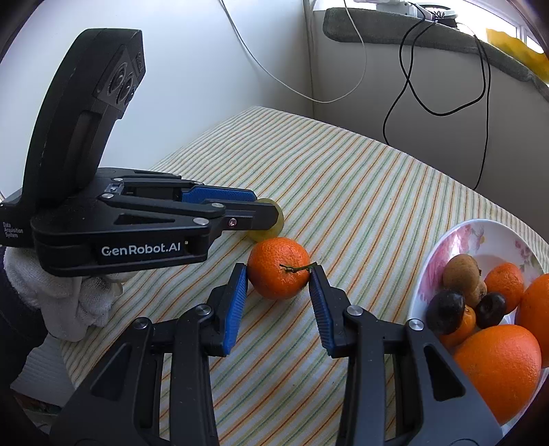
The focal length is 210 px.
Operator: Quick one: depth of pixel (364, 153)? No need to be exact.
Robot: 22 cm
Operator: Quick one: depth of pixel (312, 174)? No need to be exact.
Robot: 21 cm
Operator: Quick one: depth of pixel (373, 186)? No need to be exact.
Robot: 18 cm
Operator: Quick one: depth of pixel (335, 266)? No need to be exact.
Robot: 14 cm
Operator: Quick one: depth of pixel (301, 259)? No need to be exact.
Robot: 11 cm
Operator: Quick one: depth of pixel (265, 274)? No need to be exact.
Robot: 11 cm
